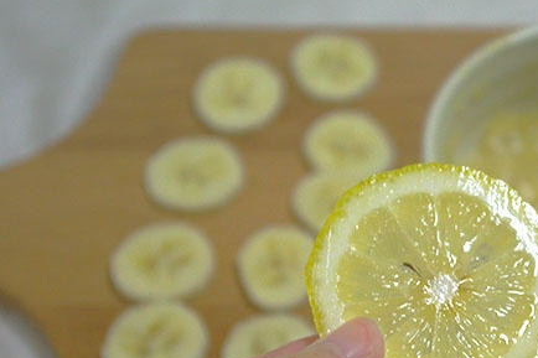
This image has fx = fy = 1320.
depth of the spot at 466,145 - 41.4 centimetres
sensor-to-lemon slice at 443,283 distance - 28.1 centimetres
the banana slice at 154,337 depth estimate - 41.6 centimetres
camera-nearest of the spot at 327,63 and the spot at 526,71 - The spot at 526,71
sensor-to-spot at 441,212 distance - 28.4 centimetres
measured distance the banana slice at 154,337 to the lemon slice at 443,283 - 16.3 centimetres
